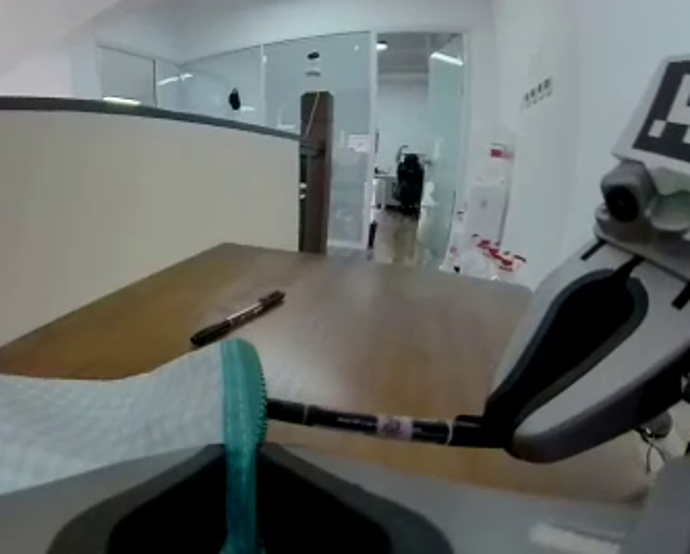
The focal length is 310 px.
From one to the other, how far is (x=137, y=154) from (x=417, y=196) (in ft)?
13.350

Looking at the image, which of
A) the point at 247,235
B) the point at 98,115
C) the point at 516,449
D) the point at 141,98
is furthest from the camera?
the point at 141,98

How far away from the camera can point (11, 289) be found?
0.207 metres

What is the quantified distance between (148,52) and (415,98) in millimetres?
3200

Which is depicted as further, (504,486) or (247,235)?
(247,235)

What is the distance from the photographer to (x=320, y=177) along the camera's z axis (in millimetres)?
1625

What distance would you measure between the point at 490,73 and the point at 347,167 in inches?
68.17

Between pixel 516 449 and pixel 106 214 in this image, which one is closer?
pixel 516 449

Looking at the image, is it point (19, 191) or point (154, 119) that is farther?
point (154, 119)

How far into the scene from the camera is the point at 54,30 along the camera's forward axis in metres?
1.629

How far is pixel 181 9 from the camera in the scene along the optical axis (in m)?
2.775

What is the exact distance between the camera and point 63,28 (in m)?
1.646

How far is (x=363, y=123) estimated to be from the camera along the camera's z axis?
3339 millimetres

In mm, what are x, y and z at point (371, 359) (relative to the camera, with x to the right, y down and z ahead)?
(27, 77, 295)

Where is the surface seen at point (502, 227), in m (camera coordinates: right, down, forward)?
(1.259, -0.391, 2.523)

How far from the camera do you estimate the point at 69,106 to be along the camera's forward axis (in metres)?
0.256

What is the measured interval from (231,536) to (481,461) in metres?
0.178

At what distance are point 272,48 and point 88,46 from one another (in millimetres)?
2013

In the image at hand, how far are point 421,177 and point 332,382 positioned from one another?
4149mm

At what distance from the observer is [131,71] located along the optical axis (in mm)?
2621

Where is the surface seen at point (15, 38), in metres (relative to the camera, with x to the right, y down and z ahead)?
(-2.999, -2.574, 1.536)

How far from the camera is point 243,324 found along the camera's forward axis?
0.326 m

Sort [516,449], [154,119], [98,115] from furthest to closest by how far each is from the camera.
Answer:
[154,119] → [98,115] → [516,449]
